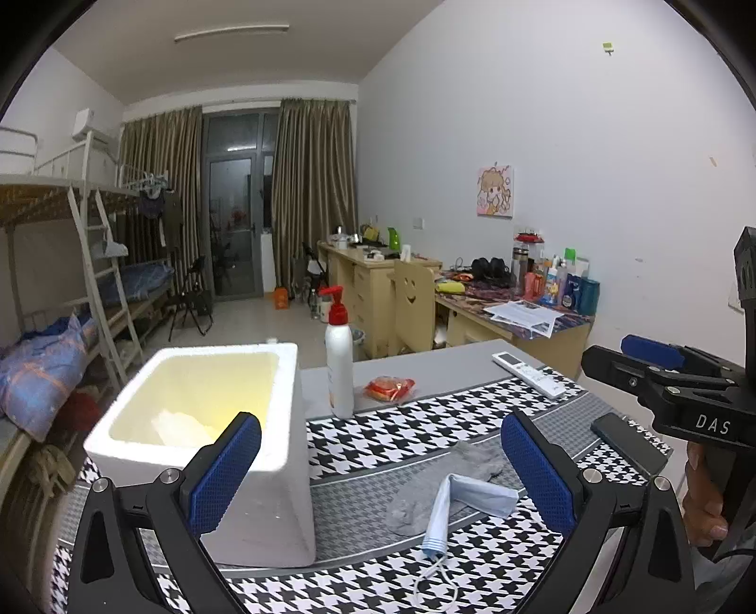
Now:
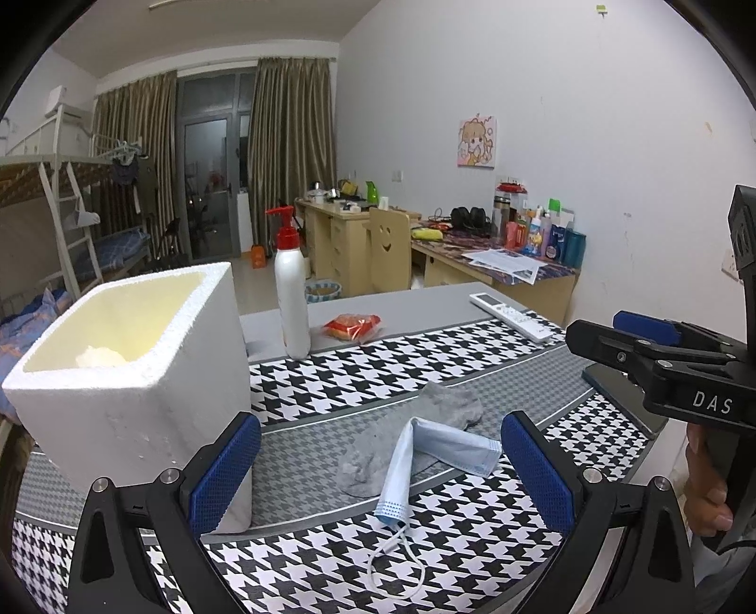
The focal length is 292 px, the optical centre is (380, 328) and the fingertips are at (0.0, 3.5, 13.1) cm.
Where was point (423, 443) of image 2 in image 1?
[457, 493]
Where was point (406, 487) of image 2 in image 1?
[445, 527]
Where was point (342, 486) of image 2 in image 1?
[392, 527]
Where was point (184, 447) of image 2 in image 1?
[290, 508]
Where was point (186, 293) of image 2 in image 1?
[268, 376]
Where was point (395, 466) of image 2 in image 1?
[436, 511]
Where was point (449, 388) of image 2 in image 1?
[475, 446]
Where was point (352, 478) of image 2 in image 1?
[400, 521]
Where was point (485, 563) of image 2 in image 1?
[504, 584]
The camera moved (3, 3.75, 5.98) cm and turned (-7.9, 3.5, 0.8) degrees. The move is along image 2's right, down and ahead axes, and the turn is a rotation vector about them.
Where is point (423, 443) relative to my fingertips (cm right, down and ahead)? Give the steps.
In image 1: (457, 493)
Lens distortion: too large to triangulate
Depth by eye ~ 24.1 cm
Right of the camera ~ 3.8 cm
Down from the camera ~ 10.1 cm
Offset = (right, down, depth) - fingertips = (3.8, 10.1, 24.1) - (0.0, 3.5, 13.1) = (3.8, 6.6, 11.0) cm
Would the fingertips close on that exact spot? no
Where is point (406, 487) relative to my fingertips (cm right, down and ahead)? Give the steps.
In image 1: (445, 527)
Lens distortion: too large to triangulate
Depth by eye ~ 18.6 cm
Right of the camera ~ 1.8 cm
Down from the camera ~ 11.3 cm
Offset = (right, down, depth) - fingertips = (1.8, 11.3, 18.6) - (0.0, 3.5, 13.1) = (1.8, 7.8, 5.5) cm
Would the fingertips close on that exact spot? no
